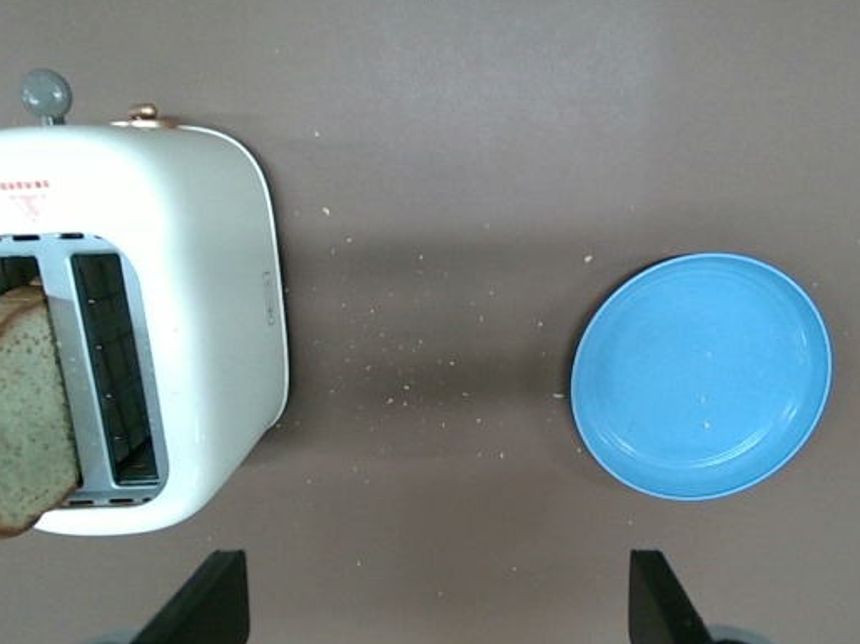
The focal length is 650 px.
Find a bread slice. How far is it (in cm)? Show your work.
Pixel: (9, 437)
Opposite edges: (10, 292), (10, 534)
Size in pixels = 534 - 292 = 242 px
Actual size: about 11.6 cm
Depth = focal length * actual size / size in pixels = 650 * 11.6 / 242 = 31.2 cm
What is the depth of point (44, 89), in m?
0.32
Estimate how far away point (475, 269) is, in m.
0.49
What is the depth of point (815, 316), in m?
0.48
